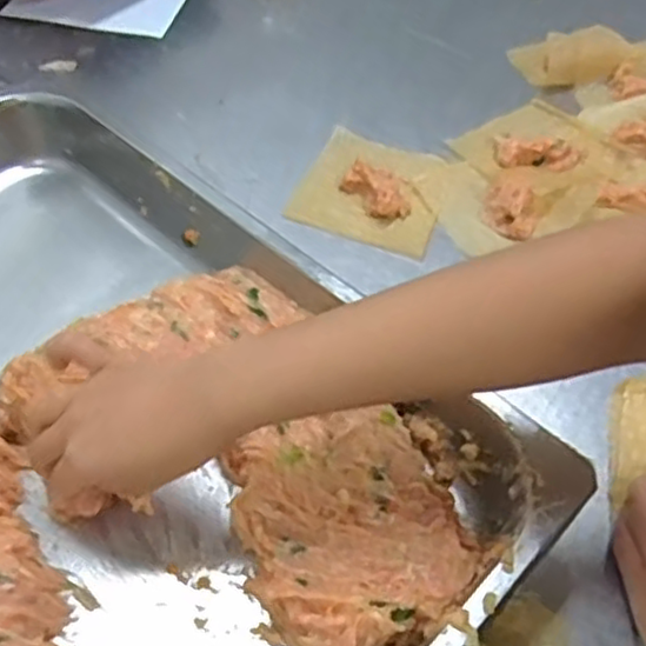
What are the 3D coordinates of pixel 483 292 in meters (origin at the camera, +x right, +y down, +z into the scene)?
(0.072, -0.014, 0.350)

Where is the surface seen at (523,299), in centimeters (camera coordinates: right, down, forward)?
(8.8, -1.0, 34.3)

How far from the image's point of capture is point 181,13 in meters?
0.796

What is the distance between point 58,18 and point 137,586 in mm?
592

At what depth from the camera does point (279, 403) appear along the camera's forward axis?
0.378 metres

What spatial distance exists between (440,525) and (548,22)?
59.4 centimetres

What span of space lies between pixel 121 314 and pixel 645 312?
1.044 ft

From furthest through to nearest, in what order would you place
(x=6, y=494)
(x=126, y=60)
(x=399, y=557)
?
(x=126, y=60) → (x=6, y=494) → (x=399, y=557)

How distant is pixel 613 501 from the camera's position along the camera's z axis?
46.9cm

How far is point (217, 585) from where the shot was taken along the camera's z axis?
0.440 meters

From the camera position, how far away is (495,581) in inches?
14.95

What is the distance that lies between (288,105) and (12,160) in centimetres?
24.7

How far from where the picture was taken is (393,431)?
17.90 inches

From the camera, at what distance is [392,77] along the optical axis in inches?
29.12

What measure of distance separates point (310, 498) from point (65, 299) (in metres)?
0.268

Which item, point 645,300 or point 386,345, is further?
point 386,345

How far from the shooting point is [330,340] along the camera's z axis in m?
0.373

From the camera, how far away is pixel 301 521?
431mm

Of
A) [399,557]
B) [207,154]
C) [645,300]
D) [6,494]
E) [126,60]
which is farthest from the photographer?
[126,60]

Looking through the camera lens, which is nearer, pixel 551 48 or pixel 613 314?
pixel 613 314

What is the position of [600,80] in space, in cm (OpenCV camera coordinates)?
(25.8, -22.5, 71.6)

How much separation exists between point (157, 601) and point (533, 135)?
0.489m

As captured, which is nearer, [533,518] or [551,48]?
[533,518]
